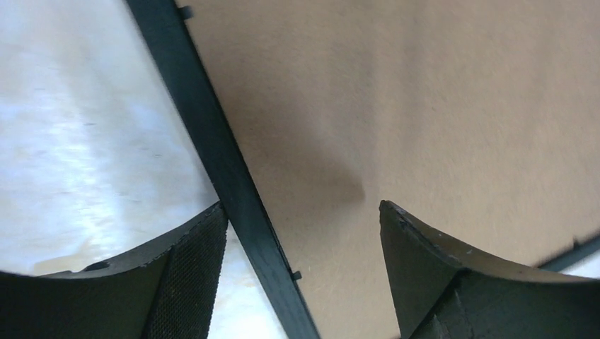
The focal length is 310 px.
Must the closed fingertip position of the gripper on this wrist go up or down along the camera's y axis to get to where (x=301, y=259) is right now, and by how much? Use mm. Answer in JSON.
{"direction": "down", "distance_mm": 32}

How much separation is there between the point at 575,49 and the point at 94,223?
278mm

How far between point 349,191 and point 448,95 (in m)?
0.076

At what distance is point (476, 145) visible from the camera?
0.183m

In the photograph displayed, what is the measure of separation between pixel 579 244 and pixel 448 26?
211mm

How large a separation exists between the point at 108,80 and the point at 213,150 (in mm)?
50

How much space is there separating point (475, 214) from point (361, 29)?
0.140 meters

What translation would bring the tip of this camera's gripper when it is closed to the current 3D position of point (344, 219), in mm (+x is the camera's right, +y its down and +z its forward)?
(22, 9, 24)

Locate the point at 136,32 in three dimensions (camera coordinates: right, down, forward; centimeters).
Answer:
(-6.8, -5.5, 12.2)

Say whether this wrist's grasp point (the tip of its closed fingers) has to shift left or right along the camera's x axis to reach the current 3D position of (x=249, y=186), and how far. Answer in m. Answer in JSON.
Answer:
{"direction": "left", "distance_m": 0.028}

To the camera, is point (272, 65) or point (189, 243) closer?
point (189, 243)

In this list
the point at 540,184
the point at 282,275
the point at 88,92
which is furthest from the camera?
the point at 540,184

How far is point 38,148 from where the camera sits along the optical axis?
0.124 metres

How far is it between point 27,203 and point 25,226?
11mm

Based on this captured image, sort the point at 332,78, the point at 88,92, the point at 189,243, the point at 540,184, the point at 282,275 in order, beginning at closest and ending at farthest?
the point at 189,243 → the point at 88,92 → the point at 332,78 → the point at 282,275 → the point at 540,184

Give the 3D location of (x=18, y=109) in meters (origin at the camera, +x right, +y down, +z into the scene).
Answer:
(-0.113, -0.024, 0.119)

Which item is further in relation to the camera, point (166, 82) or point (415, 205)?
point (415, 205)

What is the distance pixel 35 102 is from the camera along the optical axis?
119 mm

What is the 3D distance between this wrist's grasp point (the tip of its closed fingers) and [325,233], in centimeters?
3.1

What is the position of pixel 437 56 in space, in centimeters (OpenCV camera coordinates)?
(6.9, -5.9, 15.9)

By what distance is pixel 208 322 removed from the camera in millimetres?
116

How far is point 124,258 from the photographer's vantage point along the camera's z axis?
0.081 m

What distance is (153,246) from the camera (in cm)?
9.1

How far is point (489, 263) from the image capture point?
2.90 inches

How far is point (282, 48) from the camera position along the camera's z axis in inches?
5.43

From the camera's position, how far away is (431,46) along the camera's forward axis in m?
0.156

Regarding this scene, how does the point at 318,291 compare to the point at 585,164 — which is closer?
the point at 318,291
